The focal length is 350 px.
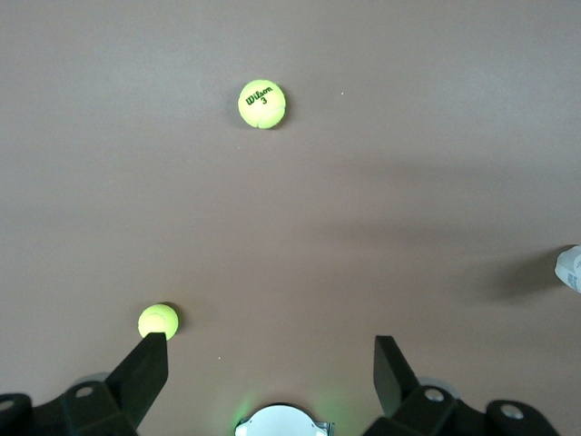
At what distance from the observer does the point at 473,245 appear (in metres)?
0.60

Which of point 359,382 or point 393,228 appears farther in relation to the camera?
point 359,382

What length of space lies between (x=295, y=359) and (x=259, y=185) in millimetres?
342

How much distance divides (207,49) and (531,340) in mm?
758

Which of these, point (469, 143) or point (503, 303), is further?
point (503, 303)

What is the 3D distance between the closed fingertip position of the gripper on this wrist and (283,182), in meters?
0.44

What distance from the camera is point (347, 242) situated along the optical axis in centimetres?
60.7

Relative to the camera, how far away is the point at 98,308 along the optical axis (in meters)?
0.66

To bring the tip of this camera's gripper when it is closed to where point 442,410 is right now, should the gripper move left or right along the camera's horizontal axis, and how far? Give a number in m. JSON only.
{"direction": "right", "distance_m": 0.053}

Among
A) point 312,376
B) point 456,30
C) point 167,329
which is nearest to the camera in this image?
point 456,30

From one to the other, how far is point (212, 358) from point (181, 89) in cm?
49.1

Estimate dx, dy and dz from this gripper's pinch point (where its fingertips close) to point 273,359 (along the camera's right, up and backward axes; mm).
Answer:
(-28, -203, -513)

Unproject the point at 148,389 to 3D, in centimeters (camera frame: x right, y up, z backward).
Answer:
(-5.6, -6.4, -13.4)

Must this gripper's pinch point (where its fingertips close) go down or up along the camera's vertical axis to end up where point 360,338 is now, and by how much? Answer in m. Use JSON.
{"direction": "down", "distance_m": 0.156}

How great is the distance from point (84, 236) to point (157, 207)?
148 mm

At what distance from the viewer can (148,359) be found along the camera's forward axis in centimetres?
13.3

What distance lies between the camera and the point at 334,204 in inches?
23.21

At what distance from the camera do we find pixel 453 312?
2.091 feet

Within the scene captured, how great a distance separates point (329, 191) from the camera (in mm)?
583

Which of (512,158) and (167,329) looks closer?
(512,158)

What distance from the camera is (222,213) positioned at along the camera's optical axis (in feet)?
1.97

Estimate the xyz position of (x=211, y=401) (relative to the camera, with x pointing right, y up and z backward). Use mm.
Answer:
(-165, -364, -710)

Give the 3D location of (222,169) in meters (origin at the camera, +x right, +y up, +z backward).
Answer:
(-0.116, 0.086, -0.579)

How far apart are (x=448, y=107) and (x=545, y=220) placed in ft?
0.84

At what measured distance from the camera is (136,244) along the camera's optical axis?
62.0cm

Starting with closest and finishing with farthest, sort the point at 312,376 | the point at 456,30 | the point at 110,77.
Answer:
the point at 456,30 → the point at 110,77 → the point at 312,376

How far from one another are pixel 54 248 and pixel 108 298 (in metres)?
0.13
